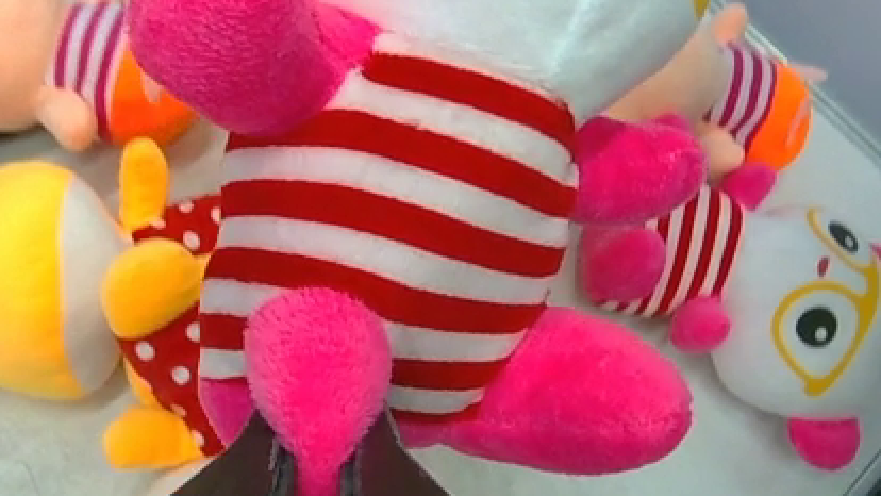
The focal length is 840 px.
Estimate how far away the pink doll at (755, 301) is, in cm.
47.2
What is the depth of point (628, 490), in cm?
45.8
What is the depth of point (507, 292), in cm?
15.2
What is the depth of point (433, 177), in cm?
13.8
